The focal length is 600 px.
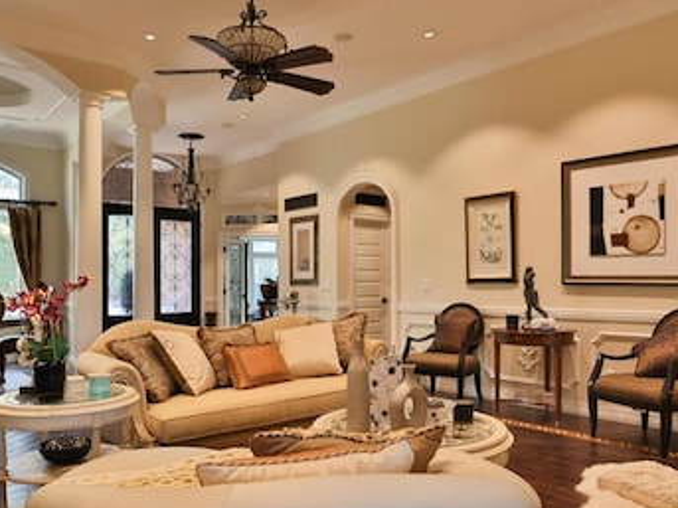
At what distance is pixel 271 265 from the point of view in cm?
1166

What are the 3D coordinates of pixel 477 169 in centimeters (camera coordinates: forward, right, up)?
(591, 133, 81)

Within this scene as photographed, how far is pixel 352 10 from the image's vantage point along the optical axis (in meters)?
4.83

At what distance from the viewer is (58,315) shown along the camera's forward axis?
3017 mm

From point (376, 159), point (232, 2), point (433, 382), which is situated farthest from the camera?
point (376, 159)

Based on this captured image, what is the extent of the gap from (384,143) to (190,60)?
2276 millimetres

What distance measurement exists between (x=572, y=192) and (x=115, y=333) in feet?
12.4

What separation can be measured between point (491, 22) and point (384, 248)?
333 cm

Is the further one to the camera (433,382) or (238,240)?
(238,240)

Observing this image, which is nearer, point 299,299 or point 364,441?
point 364,441

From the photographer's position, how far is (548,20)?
5.08 metres

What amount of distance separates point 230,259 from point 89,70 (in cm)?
560

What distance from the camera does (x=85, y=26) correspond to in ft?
16.5

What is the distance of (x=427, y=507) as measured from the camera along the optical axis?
0.98 m

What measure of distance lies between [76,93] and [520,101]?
397 centimetres

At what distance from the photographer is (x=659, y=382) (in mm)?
3939

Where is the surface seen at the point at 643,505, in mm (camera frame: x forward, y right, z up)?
(2952, 1512, -1251)

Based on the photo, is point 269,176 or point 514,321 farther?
point 269,176

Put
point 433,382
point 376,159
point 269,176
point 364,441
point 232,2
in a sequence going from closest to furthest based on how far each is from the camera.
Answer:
point 364,441 < point 232,2 < point 433,382 < point 376,159 < point 269,176

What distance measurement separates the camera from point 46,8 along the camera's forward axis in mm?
4701

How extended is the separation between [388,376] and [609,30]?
150 inches

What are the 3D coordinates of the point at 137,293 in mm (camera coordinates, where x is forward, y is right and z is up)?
(5560, -1869, -374)

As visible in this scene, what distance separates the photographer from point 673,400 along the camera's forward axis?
12.4 ft
